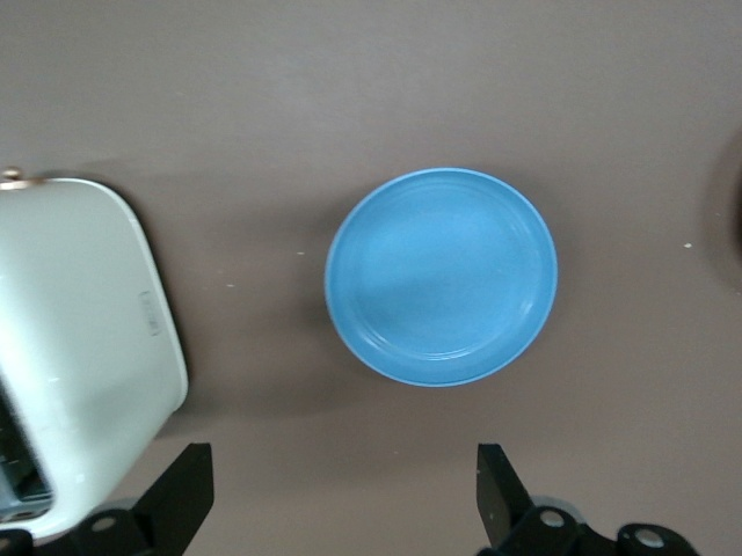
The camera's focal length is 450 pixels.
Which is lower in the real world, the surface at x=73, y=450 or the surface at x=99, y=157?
the surface at x=99, y=157
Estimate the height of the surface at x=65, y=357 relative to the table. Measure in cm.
14.1 cm
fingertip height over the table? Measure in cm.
25.3 cm
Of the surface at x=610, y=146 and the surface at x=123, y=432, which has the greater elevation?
the surface at x=123, y=432
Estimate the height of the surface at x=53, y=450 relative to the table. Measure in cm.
16.1 cm
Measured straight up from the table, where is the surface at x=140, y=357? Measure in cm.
7.4 cm
